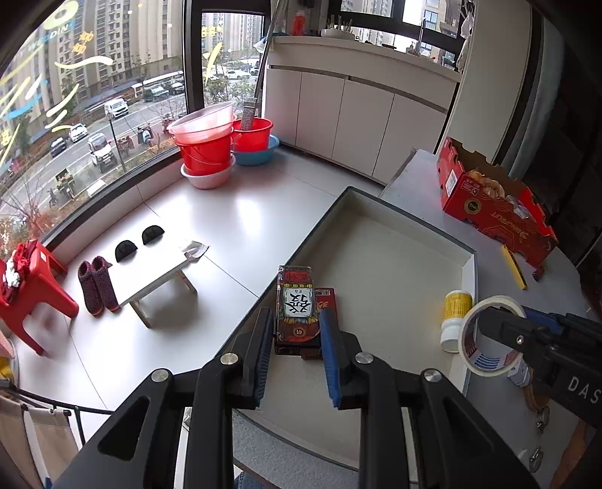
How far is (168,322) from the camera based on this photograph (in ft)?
2.38

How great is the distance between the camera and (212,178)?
1169 millimetres

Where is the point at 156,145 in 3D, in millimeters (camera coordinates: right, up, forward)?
(-850, 681, 1106)

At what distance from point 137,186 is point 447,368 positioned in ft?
4.81

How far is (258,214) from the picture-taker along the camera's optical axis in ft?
3.65

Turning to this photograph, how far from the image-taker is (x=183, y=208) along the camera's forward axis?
111.1cm

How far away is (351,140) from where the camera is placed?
1.21m

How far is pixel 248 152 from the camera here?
4.282 ft

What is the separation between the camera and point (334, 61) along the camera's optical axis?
36.22 inches

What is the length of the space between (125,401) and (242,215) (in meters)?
1.10

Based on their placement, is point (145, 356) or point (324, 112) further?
point (324, 112)

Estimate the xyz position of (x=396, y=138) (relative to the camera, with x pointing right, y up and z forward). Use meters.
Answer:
(0.540, 0.635, 1.036)

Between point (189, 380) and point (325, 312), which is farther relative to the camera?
point (325, 312)

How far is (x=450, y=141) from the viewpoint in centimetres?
39.8

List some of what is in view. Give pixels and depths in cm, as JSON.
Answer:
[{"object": "shallow grey tray", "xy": [467, 271], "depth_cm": 25.2}, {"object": "patterned card box", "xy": [295, 303], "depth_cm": 13.5}]

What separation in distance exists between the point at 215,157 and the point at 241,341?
122.9 cm

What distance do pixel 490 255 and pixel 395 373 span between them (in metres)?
0.39

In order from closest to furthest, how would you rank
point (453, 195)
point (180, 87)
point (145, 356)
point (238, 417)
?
point (238, 417)
point (453, 195)
point (145, 356)
point (180, 87)
